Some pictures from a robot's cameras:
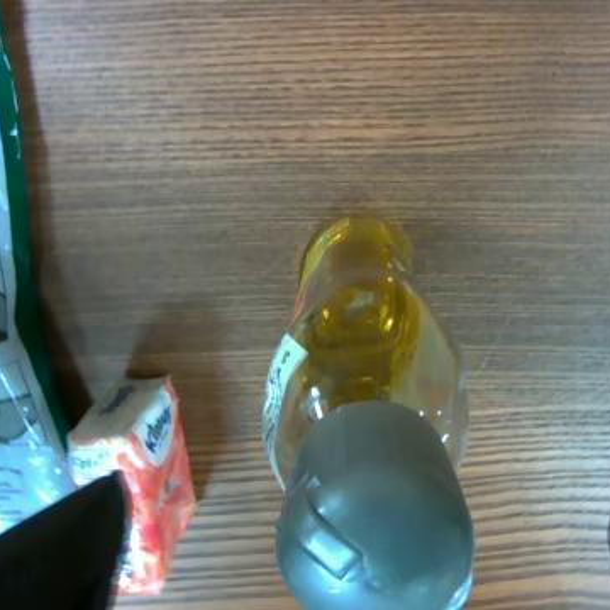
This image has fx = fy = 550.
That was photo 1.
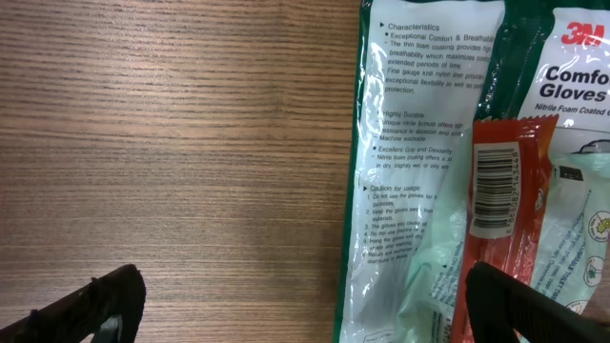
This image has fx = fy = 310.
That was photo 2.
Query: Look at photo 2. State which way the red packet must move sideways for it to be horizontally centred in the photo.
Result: left
